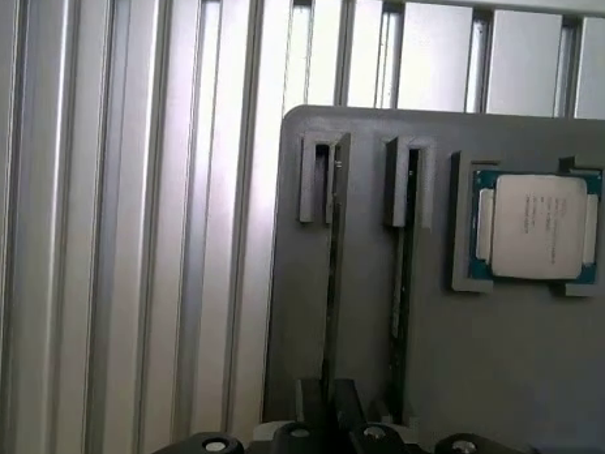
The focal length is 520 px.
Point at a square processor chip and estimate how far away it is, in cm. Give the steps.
Location: (535, 221)
Opposite edges: (473, 223), (596, 228)
Apparent span = √((596 - 473)² + (228 - 223)²) = 123 px
Real span ≈ 5.1 cm
Distance = focal length · real span / apparent span = 520 · 5.1 / 123 = 21.6 cm
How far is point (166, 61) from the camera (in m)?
0.226
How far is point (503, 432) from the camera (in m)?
0.225
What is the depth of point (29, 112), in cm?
22.8
